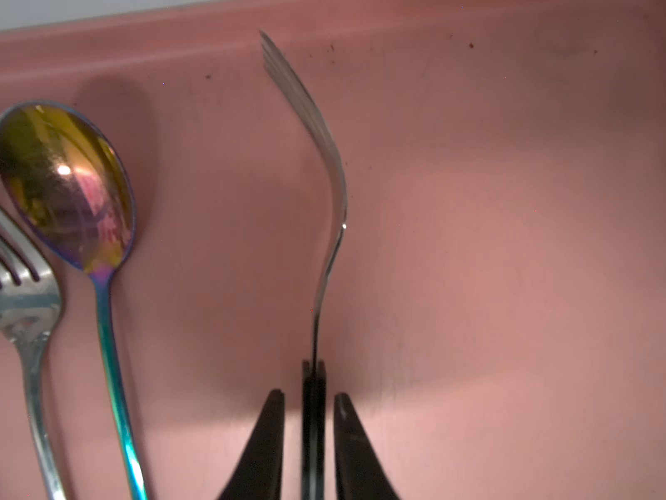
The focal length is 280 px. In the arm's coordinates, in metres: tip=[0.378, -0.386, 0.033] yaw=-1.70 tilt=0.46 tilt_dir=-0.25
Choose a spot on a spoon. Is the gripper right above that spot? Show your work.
Spoon: pixel (63, 186)
Spot straight below the gripper: (310, 382)
Gap right in the image ≈ -0.080 m
Gap up in the image ≈ 0.068 m
Image right, in the arm's axes = (cos(yaw), sin(yaw)) = (cos(-1.70), sin(-1.70)) = (-0.129, -0.992)
Image up, in the arm's axes = (-sin(yaw), cos(yaw)) = (0.992, -0.129)
Move = gap right × image right + gap up × image up = -0.080 × (-0.129, -0.992) + 0.068 × (0.992, -0.129) = (0.078, 0.071) m
New position = tip + move = (0.378, -0.386) + (0.078, 0.071) = (0.456, -0.315) m
Distance to move = √(0.078² + 0.071²) = 0.105 m
Lined up (within 0.02 m)? 0.105 ≥ 0.02, so no
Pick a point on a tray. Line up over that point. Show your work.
Tray: pixel (523, 259)
Spot straight below the gripper: (310, 382)
Gap right in the image ≈ 0.085 m
Gap up in the image ≈ 0.044 m
Image right, in the arm's axes = (cos(yaw), sin(yaw)) = (cos(-1.70), sin(-1.70)) = (-0.129, -0.992)
Image up, in the arm's axes = (-sin(yaw), cos(yaw)) = (0.992, -0.129)
Move = gap right × image right + gap up × image up = 0.085 × (-0.129, -0.992) + 0.044 × (0.992, -0.129) = (0.033, -0.090) m
New position = tip + move = (0.378, -0.386) + (0.033, -0.090) = (0.411, -0.476) m
Distance to move = √(0.033² + (-0.090)²) = 0.096 m
Lined up before the move (within 0.02 m)? 0.096 ≥ 0.02, so no
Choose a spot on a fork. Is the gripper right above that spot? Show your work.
Fork: pixel (337, 170)
Spot straight below the gripper: (310, 382)
Gap right in the image ≈ 0.011 m
Gap up in the image ≈ 0.077 m
Image right, in the arm's axes = (cos(yaw), sin(yaw)) = (cos(-1.70), sin(-1.70)) = (-0.129, -0.992)
Image up, in the arm's axes = (-sin(yaw), cos(yaw)) = (0.992, -0.129)
Move = gap right × image right + gap up × image up = 0.011 × (-0.129, -0.992) + 0.077 × (0.992, -0.129) = (0.075, -0.021) m
New position = tip + move = (0.378, -0.386) + (0.075, -0.021) = (0.453, -0.407) m
Distance to move = √(0.075² + (-0.021)²) = 0.078 m
Lined up (within 0.02 m)? 0.078 ≥ 0.02, so no
